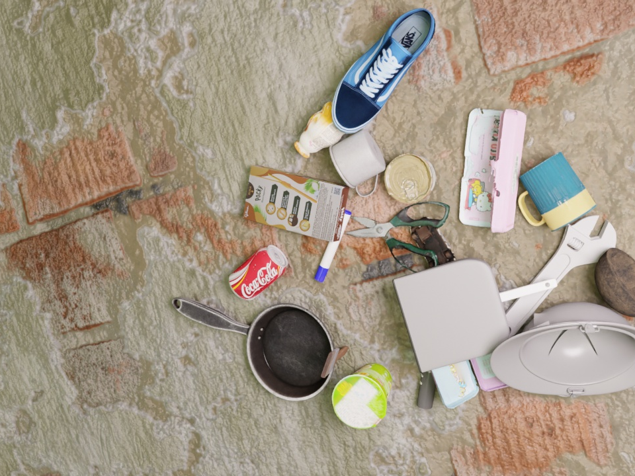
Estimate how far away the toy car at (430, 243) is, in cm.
107.0
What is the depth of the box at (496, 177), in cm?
101.2
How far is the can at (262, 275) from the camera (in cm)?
113.7
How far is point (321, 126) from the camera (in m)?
1.039
